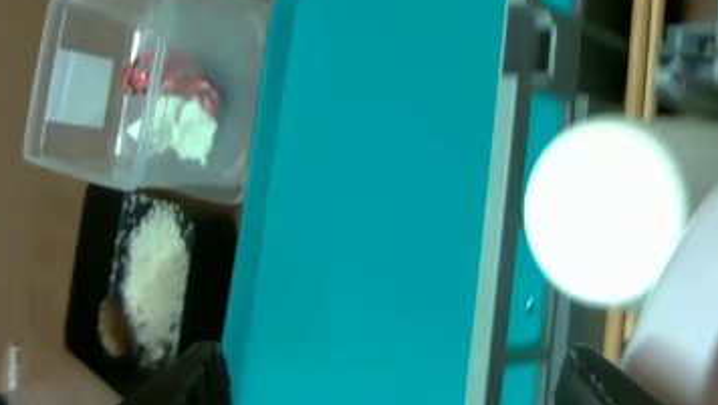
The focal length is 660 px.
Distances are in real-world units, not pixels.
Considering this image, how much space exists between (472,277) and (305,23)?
0.26 meters

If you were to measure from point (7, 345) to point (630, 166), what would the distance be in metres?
1.08

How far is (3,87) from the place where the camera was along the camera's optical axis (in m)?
0.99

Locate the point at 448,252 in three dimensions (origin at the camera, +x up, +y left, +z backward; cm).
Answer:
(-2.9, -5.4, -39.3)

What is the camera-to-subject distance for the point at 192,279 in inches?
22.55

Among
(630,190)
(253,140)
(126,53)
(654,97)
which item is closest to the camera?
(630,190)

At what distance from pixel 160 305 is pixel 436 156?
1.244 feet

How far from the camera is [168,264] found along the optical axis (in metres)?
0.66

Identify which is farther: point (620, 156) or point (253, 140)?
point (253, 140)

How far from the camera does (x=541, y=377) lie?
27.2 cm

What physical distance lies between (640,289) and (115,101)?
704 millimetres

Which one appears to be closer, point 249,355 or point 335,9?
point 335,9

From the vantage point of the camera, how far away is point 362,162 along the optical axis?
460mm

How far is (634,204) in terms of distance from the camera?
0.19m

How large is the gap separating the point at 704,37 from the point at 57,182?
0.92 metres

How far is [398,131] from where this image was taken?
17.13 inches

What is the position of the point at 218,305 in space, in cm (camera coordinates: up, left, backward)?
(-8.5, 11.7, -56.9)

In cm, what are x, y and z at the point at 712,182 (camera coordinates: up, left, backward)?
(0.6, -10.5, -18.9)

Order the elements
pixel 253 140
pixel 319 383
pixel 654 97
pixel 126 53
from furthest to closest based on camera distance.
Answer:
1. pixel 126 53
2. pixel 253 140
3. pixel 319 383
4. pixel 654 97

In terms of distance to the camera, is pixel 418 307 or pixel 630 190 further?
pixel 418 307

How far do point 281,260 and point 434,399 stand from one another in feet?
0.60

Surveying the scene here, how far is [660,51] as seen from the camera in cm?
27.8

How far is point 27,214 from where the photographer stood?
1.04m
